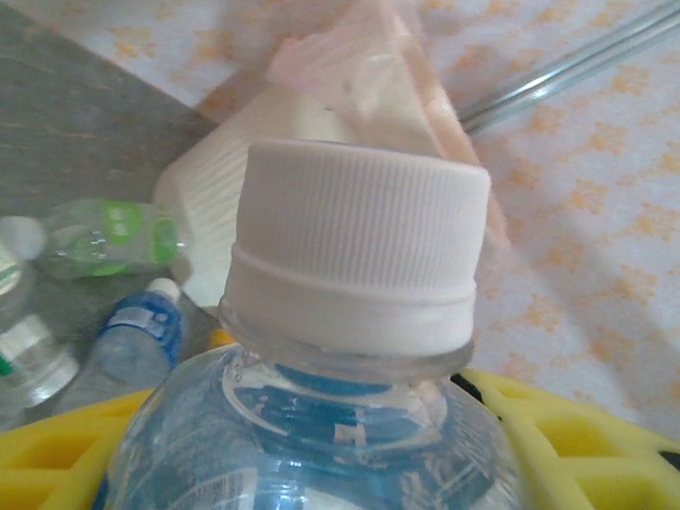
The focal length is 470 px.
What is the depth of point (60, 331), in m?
0.361
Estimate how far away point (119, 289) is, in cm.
42.2
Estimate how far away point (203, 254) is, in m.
0.458
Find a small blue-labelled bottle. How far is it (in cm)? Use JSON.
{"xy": [138, 339], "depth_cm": 34.6}
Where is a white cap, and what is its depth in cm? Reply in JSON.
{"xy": [357, 244], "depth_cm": 5.9}
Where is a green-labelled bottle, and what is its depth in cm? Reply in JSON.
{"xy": [110, 237], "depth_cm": 36.7}
